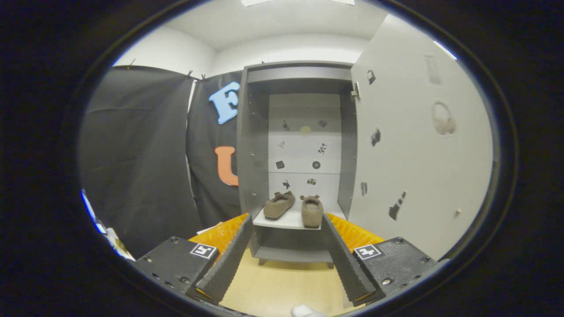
Q1. Out of the shoe cabinet at pixel (253, 145) and point (215, 171), which is closer in?
A1. shoe cabinet at pixel (253, 145)

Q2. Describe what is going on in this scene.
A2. A gripper with two jaws is facing an open grey cabinet that has a pair of brownish shoes on a white shelf. The cabinet's pale door is swung open to the right, and black cloth with large coloured letters hangs to the left. The view is round with dark edges, as if taken through a very wide lens.

Q3. What depth would a depth sensor at the camera report for point (280, 186) (inches)? Number only.
A3. 28.3

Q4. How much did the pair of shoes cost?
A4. The photo can't show what the shoes cost.

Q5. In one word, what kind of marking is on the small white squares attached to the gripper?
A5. Tags

